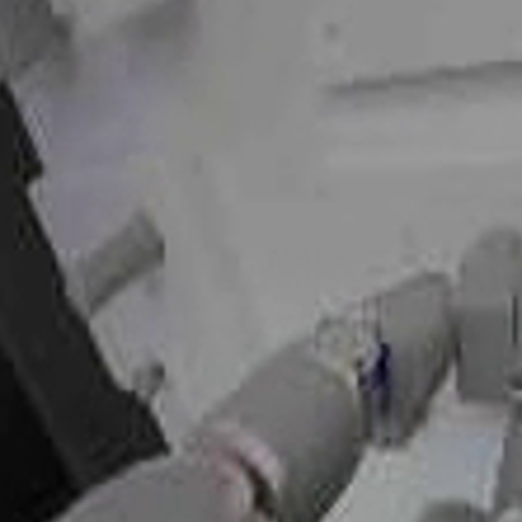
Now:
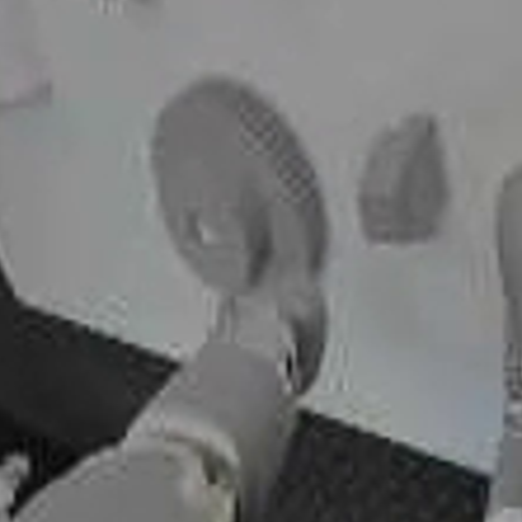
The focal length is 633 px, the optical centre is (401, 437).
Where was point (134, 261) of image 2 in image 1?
out of view
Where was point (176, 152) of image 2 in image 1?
out of view
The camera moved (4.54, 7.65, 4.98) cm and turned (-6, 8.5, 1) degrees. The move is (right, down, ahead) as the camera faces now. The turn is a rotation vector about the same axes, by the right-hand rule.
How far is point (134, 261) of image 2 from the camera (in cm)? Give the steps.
In image 1: out of view, so can't triangulate
Estimated depth ≈ 24.6 cm
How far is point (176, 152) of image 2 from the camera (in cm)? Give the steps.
In image 1: out of view, so can't triangulate
Estimated depth ≈ 17.1 cm
